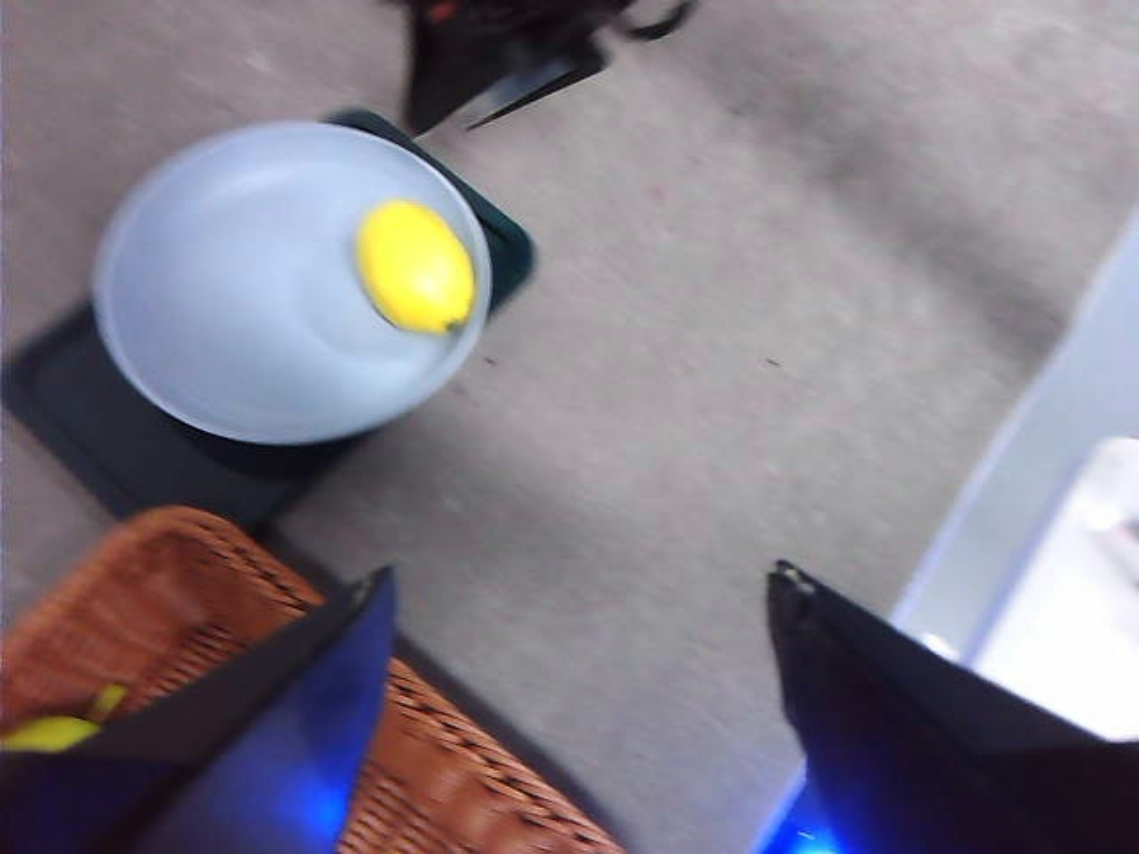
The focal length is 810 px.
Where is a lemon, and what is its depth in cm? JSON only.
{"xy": [413, 265], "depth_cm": 42.2}
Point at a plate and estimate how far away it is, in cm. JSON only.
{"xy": [234, 303], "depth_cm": 45.9}
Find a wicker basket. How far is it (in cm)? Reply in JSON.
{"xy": [162, 589], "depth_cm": 36.9}
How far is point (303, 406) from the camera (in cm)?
43.5
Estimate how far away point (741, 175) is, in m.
0.528
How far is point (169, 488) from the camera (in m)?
0.417
